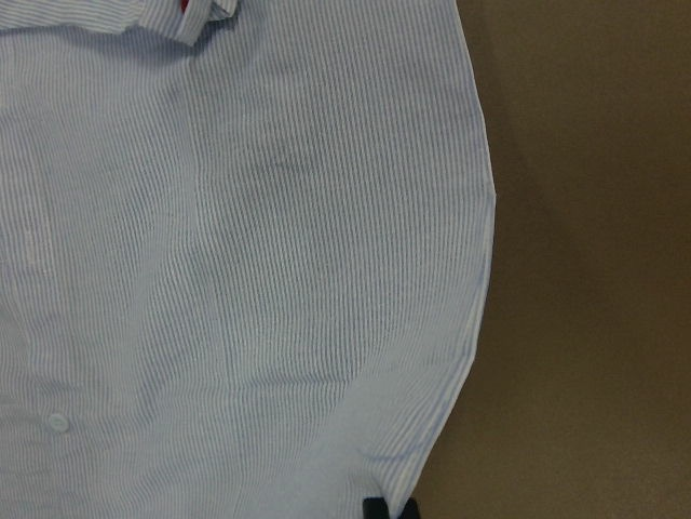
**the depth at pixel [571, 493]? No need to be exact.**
24 cm

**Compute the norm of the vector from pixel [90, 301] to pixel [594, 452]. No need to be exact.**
28 cm

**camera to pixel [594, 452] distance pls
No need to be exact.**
24 cm

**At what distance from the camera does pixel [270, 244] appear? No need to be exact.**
27 cm

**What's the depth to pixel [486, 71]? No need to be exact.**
24 cm

